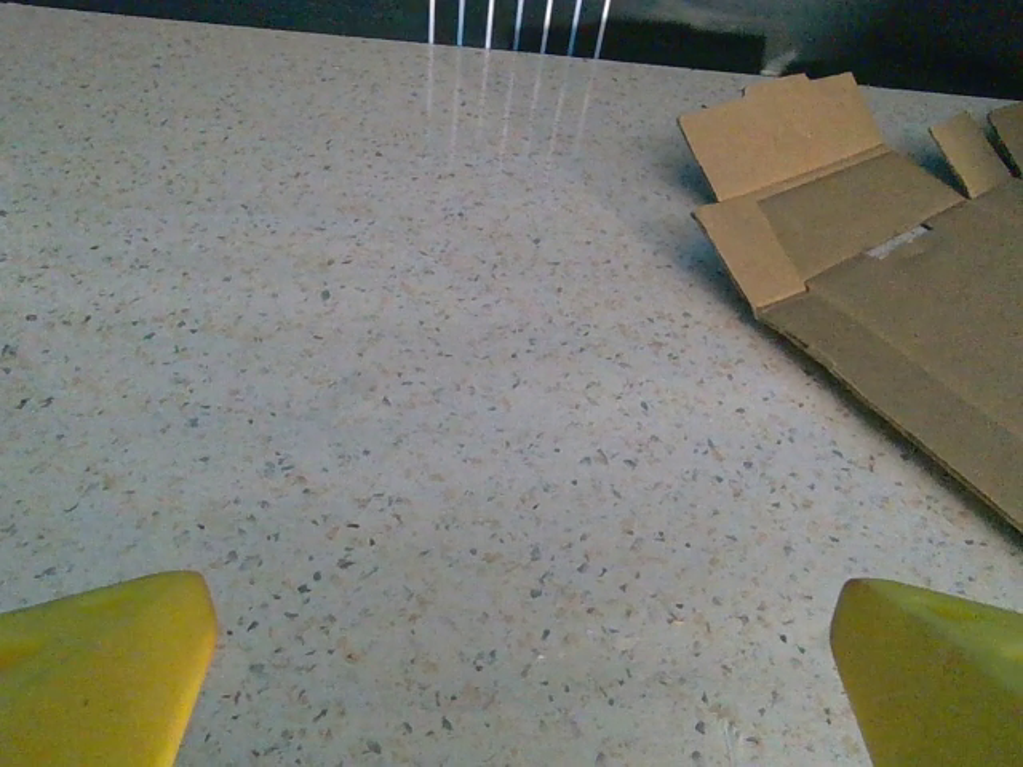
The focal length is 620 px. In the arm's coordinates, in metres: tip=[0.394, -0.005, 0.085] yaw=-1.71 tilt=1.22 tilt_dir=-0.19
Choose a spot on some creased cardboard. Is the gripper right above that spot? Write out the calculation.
Creased cardboard: pixel (889, 272)
Going straight down, the gripper lands at: (477, 735)
Error right in the picture ≈ 0.184 m
Error up in the picture ≈ 0.201 m
Picture right, in the arm's axes = (cos(yaw), sin(yaw)) = (cos(-1.71), sin(-1.71)) = (-0.139, -0.990)
Picture up, in the arm's axes = (-sin(yaw), cos(yaw)) = (0.990, -0.139)
Move = error right × picture right + error up × picture up = 0.184 × (-0.139, -0.990) + 0.201 × (0.990, -0.139) = (0.173, -0.210) m
Goal = tip + move = (0.394, -0.005) + (0.173, -0.210) = (0.567, -0.215) m
Length of the move = √(0.173² + (-0.210)²) = 0.272 m
Lined up (within 0.02 m)? 0.272 ≥ 0.02, so no
